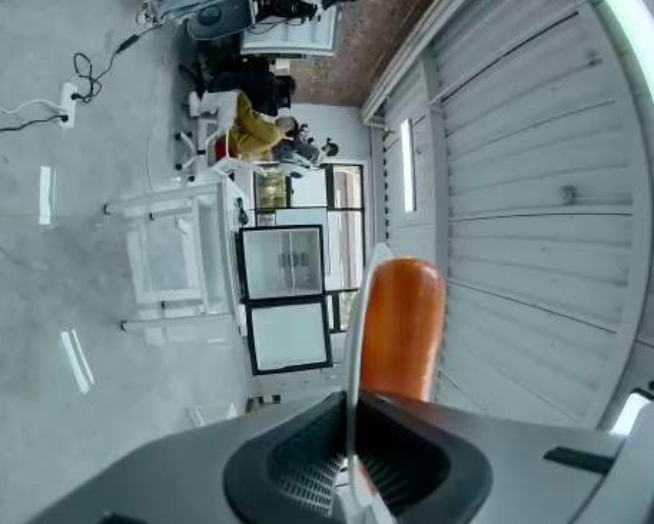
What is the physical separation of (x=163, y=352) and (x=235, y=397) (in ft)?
5.693

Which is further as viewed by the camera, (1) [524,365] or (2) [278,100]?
(2) [278,100]

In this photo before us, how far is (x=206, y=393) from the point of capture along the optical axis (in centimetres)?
192.1

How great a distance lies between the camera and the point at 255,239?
3.949 ft

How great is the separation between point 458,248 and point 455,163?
38.89 inches

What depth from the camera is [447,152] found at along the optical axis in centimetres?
224.9

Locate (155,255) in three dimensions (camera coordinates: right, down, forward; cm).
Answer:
(-136.5, -7.9, 150.8)

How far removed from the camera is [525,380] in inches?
50.14

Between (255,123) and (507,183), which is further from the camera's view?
(255,123)

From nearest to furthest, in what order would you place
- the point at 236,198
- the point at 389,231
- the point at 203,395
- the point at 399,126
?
the point at 236,198
the point at 203,395
the point at 399,126
the point at 389,231

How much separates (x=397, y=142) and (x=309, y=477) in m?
4.229

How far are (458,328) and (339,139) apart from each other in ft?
12.800

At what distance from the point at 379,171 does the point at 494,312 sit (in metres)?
3.333

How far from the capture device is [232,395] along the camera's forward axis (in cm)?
258.4

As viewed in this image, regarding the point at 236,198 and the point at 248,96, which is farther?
the point at 248,96

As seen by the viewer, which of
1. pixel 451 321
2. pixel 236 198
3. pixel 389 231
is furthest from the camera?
pixel 389 231

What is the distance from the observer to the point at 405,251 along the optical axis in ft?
11.392

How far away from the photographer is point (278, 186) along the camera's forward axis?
4.185 meters

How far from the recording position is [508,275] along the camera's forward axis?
1575 millimetres

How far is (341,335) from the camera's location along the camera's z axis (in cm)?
440.6

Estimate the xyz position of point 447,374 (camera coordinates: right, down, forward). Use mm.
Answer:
(1588, 1478, 2378)

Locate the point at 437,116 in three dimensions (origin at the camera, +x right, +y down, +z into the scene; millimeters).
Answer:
(1274, -1787, 2189)

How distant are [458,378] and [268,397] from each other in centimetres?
329.8
